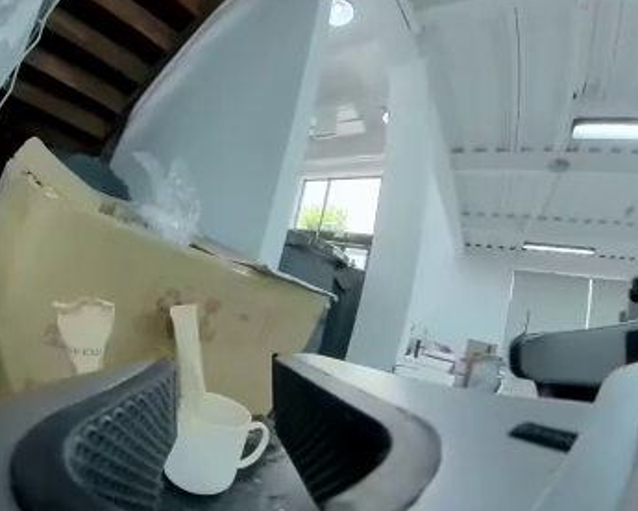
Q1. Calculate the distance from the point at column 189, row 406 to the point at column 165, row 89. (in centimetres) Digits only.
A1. 201.4

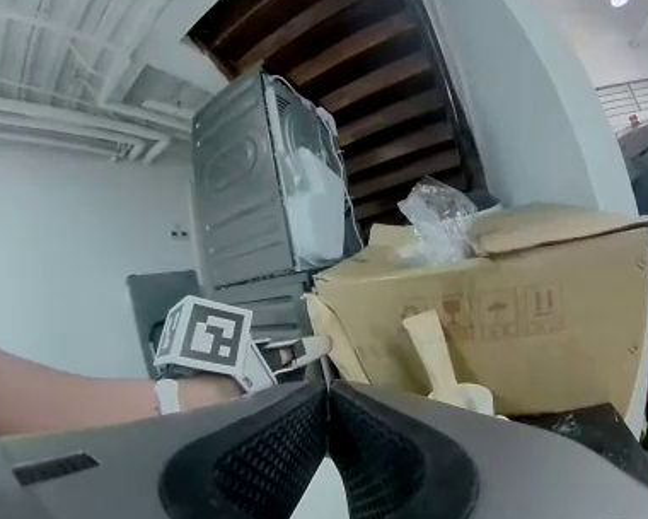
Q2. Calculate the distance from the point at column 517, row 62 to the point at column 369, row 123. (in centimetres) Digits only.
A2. 135.7

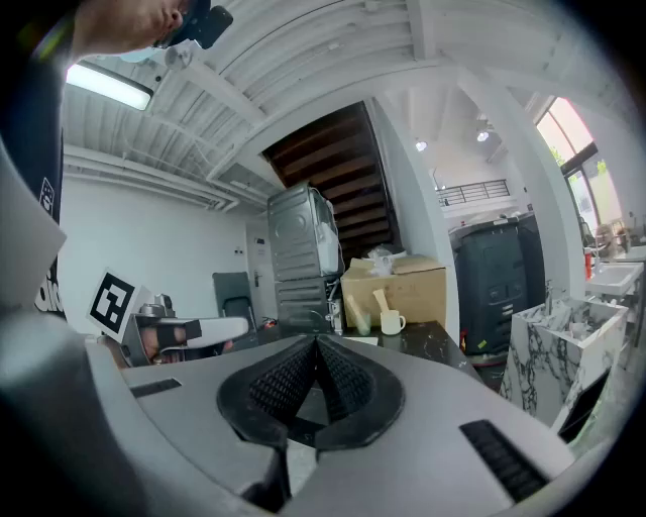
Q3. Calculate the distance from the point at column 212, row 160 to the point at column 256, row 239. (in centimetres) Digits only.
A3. 173.3

